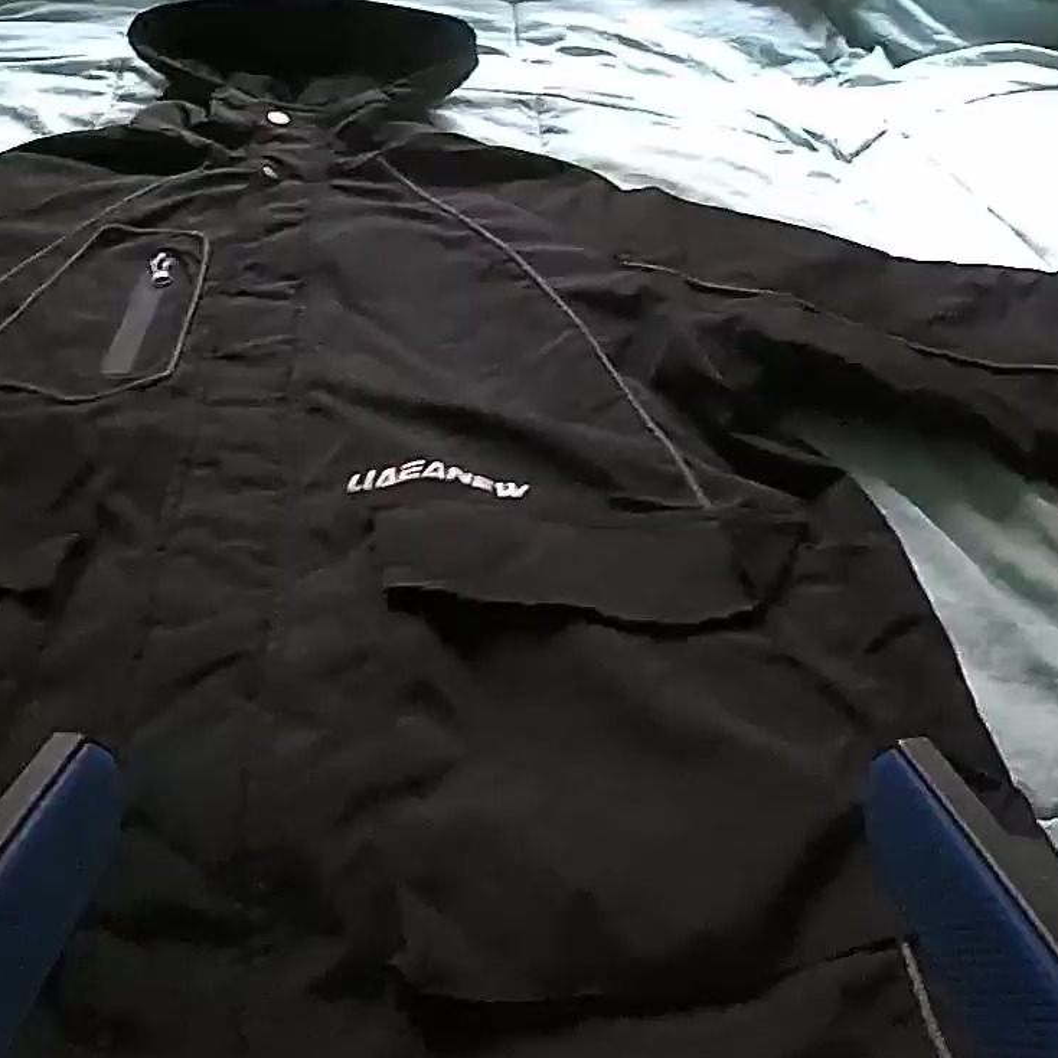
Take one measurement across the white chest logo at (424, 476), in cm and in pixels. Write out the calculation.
Real size ≈ 6.1 cm
Edges: (354, 474), (504, 480)
Apparent size = √((504 - 354)² + (480 - 474)²) = 150 px
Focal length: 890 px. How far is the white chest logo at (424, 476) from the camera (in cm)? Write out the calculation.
Depth = focal length × real size / apparent size = 890 × 6.1 / 150 = 36.2 cm
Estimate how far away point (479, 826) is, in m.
0.228
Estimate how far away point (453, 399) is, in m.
0.400
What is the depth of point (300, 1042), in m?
0.177
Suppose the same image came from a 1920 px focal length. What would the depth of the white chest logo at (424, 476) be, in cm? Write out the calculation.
Depth = focal length × real size / apparent size = 1920 × 6.1 / 150 = 78.1 cm
